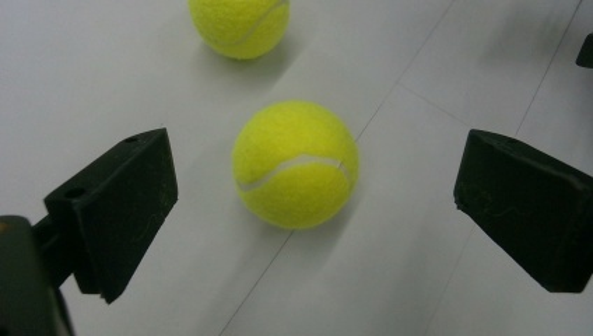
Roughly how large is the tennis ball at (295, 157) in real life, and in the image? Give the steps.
True size ≈ 6.2 cm
Opposite edges: (295, 101), (295, 228)
Apparent size = 228 − 101 = 127 px
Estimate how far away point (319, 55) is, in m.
0.235
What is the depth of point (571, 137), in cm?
22.3
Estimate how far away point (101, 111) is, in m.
0.203
